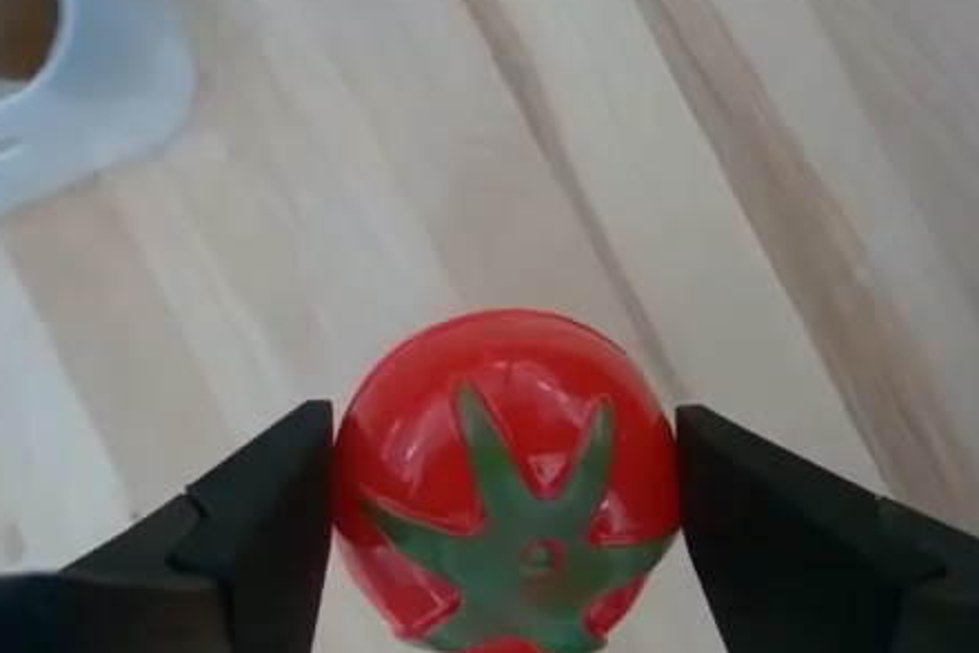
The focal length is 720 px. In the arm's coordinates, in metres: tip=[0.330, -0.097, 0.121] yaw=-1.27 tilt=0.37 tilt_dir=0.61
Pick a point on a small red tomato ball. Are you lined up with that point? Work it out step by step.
Small red tomato ball: at (505, 483)
Where the gripper would land: (520, 446)
Error right in the image ≈ -0.002 m
Error up in the image ≈ -0.002 m
Image right, in the arm's axes = (cos(yaw), sin(yaw)) = (cos(-1.27), sin(-1.27)) = (0.296, -0.955)
Image up, in the arm's axes = (-sin(yaw), cos(yaw)) = (0.955, 0.296)
Move = error right * image right + error up * image up = -0.002 * (0.296, -0.955) + (-0.002) * (0.955, 0.296) = (-0.003, 0.001) m
Goal = tip + move = (0.330, -0.097) + (-0.003, 0.001) = (0.327, -0.096) m
Distance to move = sqrt((-0.003)^2 + 0.001^2) = 0.003 m
Lined up (within 0.02 m)? 0.003 < 0.02, so yes
